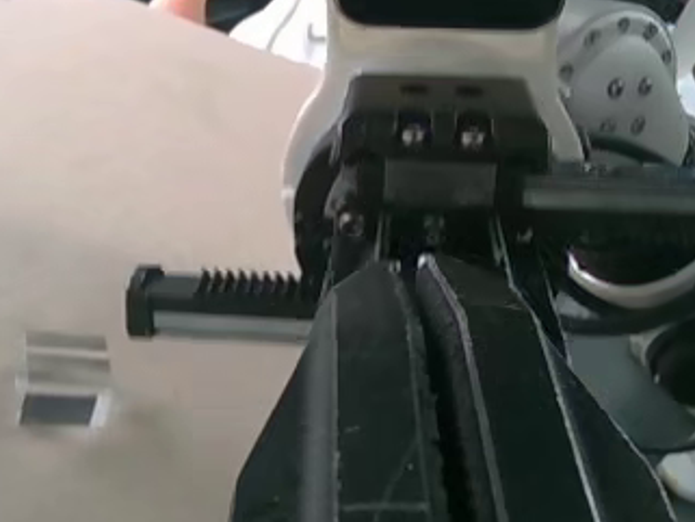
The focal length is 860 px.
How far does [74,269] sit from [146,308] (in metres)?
0.19

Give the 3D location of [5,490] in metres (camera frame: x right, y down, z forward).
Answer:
(-0.101, 0.068, 0.252)

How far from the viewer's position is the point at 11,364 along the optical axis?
0.30 m

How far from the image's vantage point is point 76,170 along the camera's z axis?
0.42 metres

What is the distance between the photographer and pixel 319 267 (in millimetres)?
167

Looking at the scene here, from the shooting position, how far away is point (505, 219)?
0.464 feet

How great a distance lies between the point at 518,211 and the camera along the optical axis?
14.2 cm

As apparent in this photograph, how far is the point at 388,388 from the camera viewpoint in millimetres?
69

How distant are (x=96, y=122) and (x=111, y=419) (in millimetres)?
232

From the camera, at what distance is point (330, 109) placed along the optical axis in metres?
0.17

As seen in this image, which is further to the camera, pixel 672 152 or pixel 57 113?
pixel 57 113

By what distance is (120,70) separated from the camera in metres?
0.55

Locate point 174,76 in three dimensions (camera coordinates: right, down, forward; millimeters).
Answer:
(-116, -124, 570)

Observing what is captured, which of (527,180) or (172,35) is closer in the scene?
(527,180)

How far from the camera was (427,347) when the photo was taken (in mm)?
77

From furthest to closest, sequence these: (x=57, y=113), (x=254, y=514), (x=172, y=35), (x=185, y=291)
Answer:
(x=172, y=35) → (x=57, y=113) → (x=185, y=291) → (x=254, y=514)

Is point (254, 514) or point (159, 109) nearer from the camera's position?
point (254, 514)

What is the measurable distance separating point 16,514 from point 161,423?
6.3 cm

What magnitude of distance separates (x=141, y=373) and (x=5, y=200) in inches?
4.70

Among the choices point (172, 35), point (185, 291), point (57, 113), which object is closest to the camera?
point (185, 291)

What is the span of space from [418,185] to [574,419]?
80 mm

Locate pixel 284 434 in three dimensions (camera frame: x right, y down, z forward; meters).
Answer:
(-0.005, 0.014, 0.068)

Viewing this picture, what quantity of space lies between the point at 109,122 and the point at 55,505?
27.6cm
